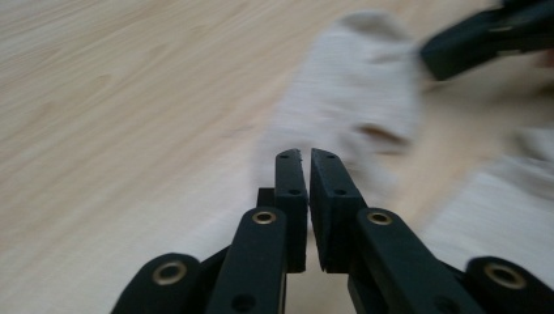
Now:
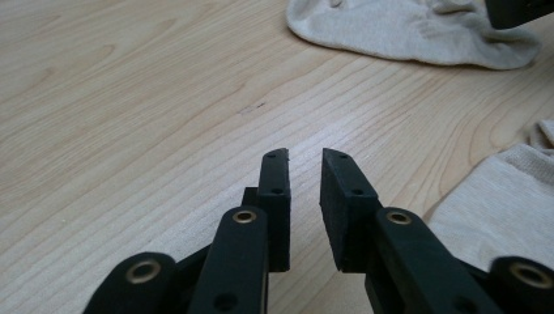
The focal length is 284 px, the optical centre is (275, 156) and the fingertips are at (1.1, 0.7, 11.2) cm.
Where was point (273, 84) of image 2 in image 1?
[259, 105]
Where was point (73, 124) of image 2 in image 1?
[71, 158]
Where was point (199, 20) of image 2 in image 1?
[188, 44]
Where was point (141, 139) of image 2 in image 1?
[135, 168]
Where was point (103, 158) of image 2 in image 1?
[99, 189]
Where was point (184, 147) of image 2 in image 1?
[176, 174]
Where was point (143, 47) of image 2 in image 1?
[135, 76]
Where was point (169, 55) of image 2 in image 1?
[160, 82]
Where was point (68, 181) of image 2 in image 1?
[68, 213]
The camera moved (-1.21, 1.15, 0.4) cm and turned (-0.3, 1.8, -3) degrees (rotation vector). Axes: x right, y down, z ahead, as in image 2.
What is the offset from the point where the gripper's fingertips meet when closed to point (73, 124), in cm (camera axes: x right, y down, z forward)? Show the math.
Match in image 1: (71, 158)
Lens distortion: small
With the camera's turn undone = (71, 158) rotated by (0.3, -1.8, 3) degrees = (57, 145)
Shift in y = 145 - 124 = 21 px
Pixels from centre = 145 - 156 = -11 px
Depth = (focal length × move down - pixels from centre × move ahead) / shift = (284 × 1.15 - (-11) × 0.4) / 21 = (326.6 - (-4.4)) / 21 = 331 / 21 = 15.8 cm
Right of the camera ≈ -11.4 cm
Down from the camera ≈ -1.8 cm
Offset = (right, down, depth) - fingertips = (-11.4, -1.8, 15.8) - (1.1, 0.7, 11.2) = (-12.5, -2.5, 4.6) cm
Between the fingers? no
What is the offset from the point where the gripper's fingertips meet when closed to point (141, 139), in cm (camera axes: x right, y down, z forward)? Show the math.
Match in image 1: (135, 168)
Lens distortion: small
With the camera's turn undone = (135, 168) rotated by (0.3, -1.8, 3) degrees = (123, 159)
Shift in y = 159 - 139 = 20 px
Pixels from centre = 159 - 156 = 3 px
Depth = (focal length × move down - pixels from centre × move ahead) / shift = (284 × 1.15 - 3 × 0.4) / 20 = (326.6 - 1.2) / 20 = 325.4 / 20 = 16.3 cm
Right of the camera = (x - centre x) × depth / focal length = (141 - 275) × 16.3 / 284 = -7.7 cm
Down from the camera = (y - centre y) × depth / focal length = (139 - 156) × 16.3 / 284 = -1.0 cm
Offset = (right, down, depth) - fingertips = (-7.7, -1.0, 16.3) - (1.1, 0.7, 11.2) = (-8.8, -1.7, 5.1) cm
Between the fingers? no
